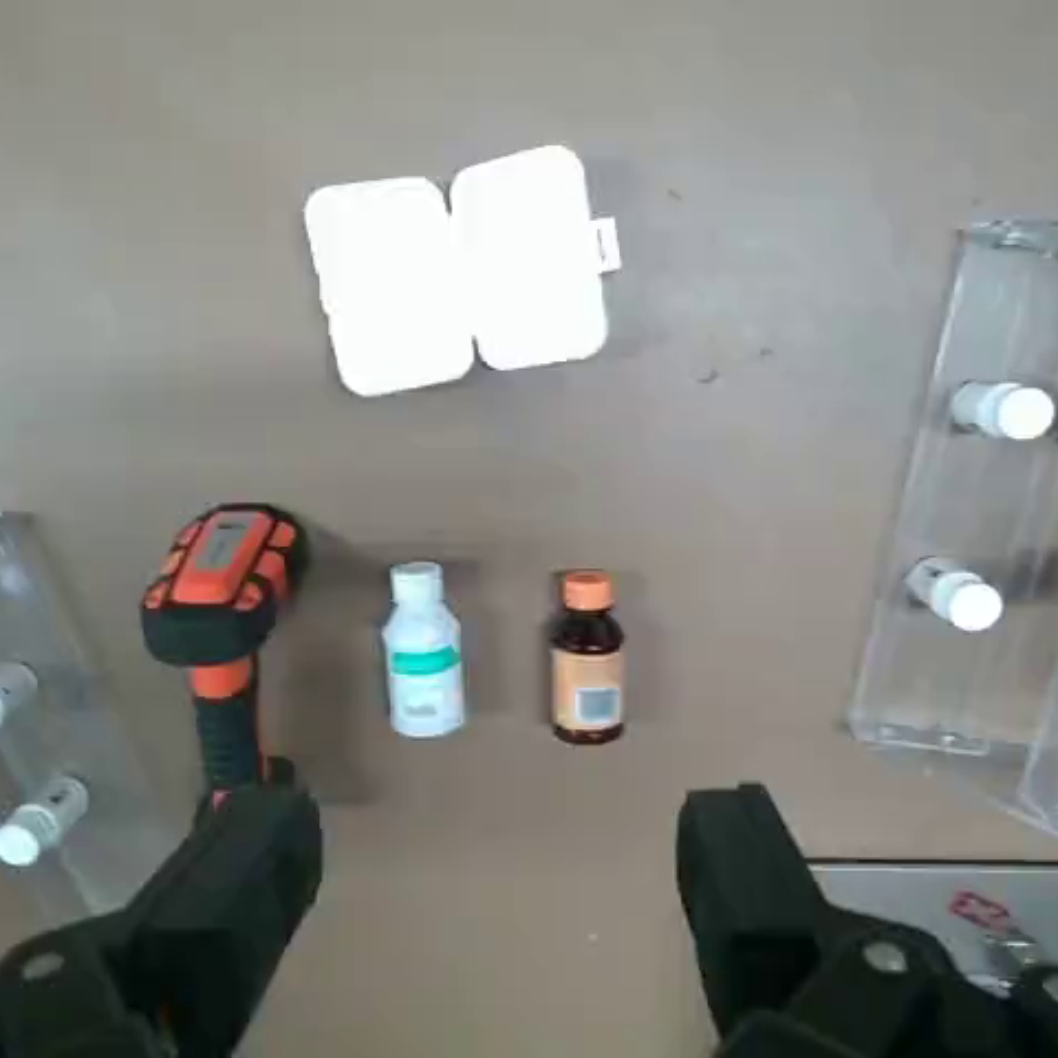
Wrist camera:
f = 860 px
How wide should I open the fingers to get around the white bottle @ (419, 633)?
Close to 0.042 metres.
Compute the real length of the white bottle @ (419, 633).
close to 0.103 metres
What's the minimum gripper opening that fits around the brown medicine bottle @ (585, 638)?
Best guess: 0.042 metres.
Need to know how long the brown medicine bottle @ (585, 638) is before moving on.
My estimate is 0.103 metres.
